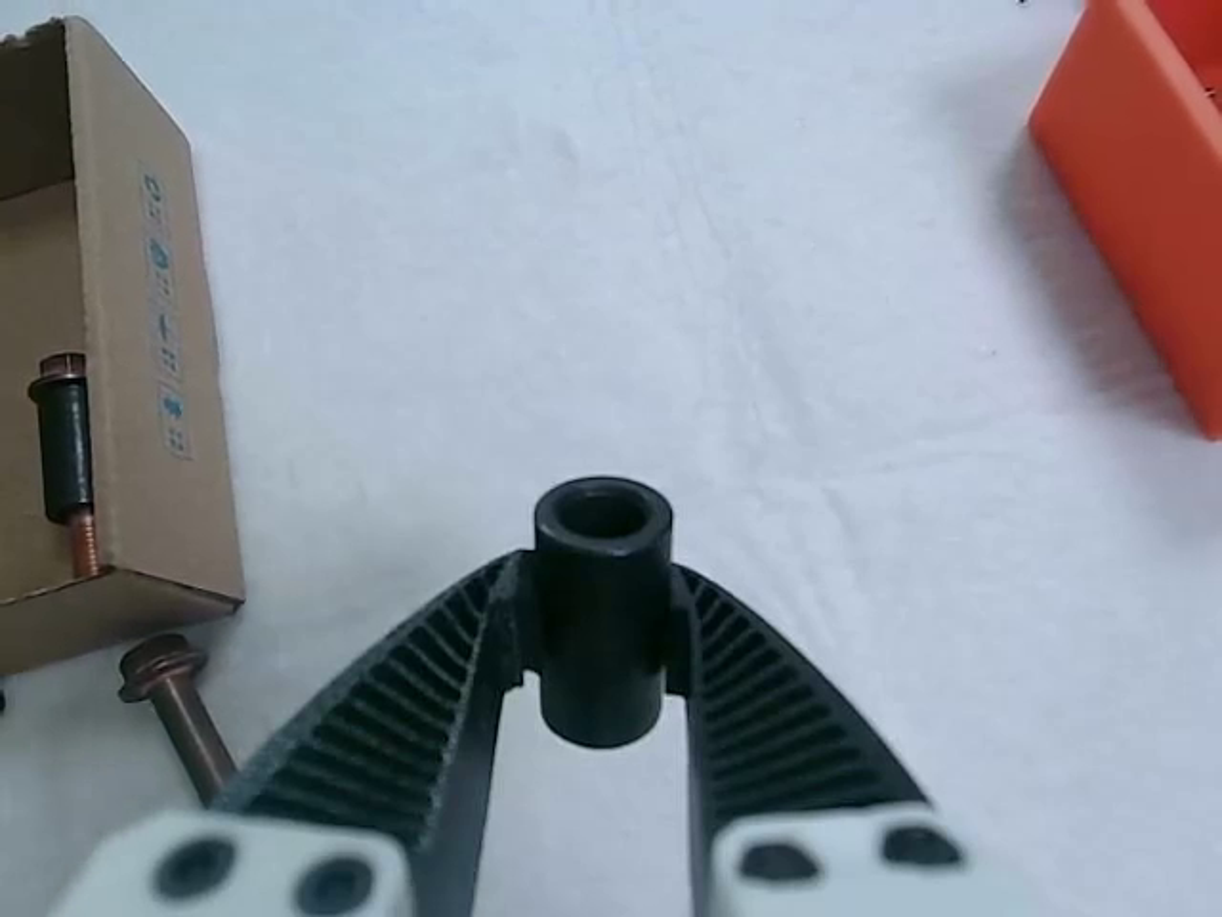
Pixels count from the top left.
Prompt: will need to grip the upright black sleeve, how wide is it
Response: roughly 0.020 m

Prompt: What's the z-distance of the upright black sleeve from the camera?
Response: roughly 0.122 m

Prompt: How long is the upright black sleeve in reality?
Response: roughly 0.043 m

